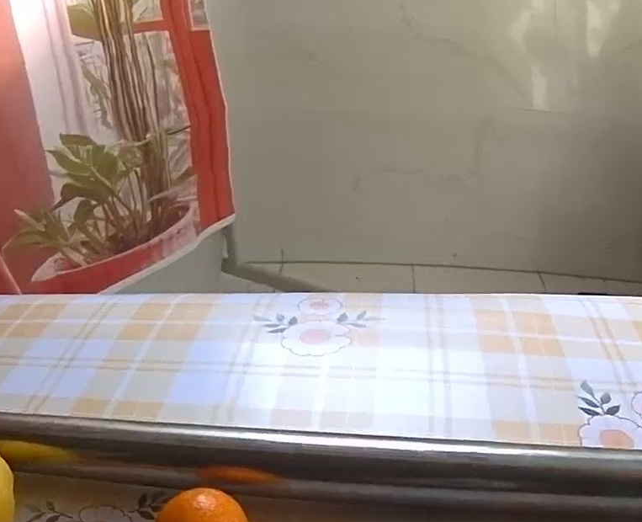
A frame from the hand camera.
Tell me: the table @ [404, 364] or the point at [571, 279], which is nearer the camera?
the table @ [404, 364]
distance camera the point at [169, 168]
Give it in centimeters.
around 108 cm
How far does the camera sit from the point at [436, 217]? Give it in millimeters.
around 1377 mm
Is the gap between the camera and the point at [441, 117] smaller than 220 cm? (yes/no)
yes
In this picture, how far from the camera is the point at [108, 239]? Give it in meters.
around 1.00 m
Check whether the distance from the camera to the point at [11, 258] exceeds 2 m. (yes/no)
no
